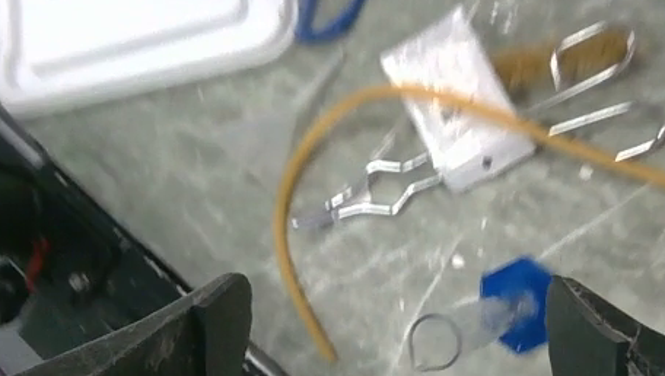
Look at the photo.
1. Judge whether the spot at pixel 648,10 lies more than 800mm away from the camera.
nope
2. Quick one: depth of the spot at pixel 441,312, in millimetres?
391mm
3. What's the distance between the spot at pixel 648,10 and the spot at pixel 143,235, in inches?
15.2in
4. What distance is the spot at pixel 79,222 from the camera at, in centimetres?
52.1cm
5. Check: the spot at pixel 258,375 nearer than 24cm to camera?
nope
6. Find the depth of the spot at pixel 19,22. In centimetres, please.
56.8cm
